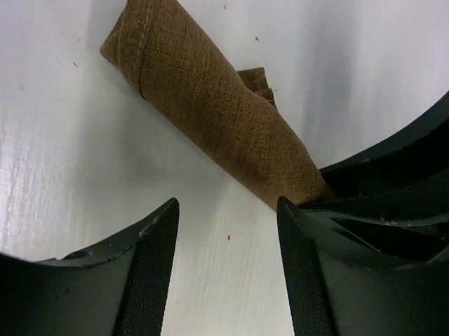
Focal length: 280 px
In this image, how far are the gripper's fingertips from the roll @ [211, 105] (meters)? 0.053
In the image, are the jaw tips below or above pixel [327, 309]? above
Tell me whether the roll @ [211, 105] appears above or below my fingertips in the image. above
